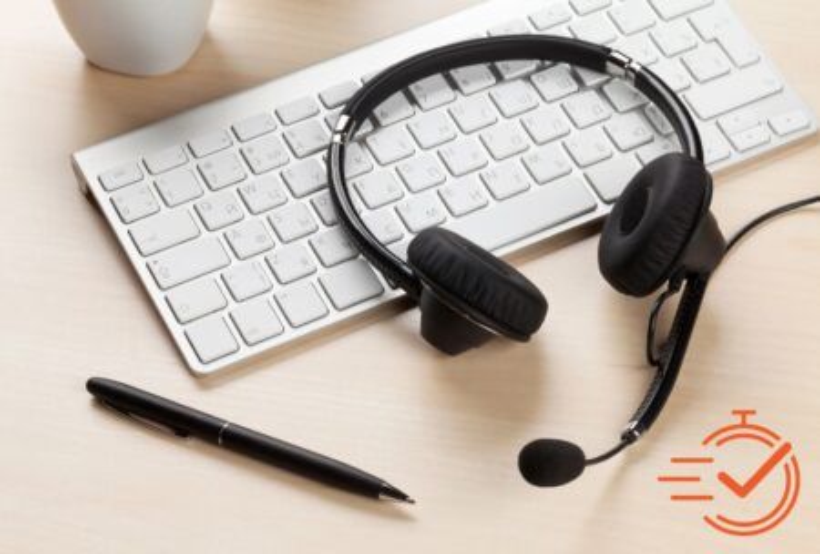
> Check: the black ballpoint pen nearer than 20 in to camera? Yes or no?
no
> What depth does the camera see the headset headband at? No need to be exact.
Roughly 39 in.
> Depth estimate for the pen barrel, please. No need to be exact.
Its depth is about 34 in.
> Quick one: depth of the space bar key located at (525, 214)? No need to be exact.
I'd estimate 37 in.
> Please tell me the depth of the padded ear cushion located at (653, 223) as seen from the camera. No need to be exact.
Its depth is about 34 in.
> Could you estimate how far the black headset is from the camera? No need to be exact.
35 in.
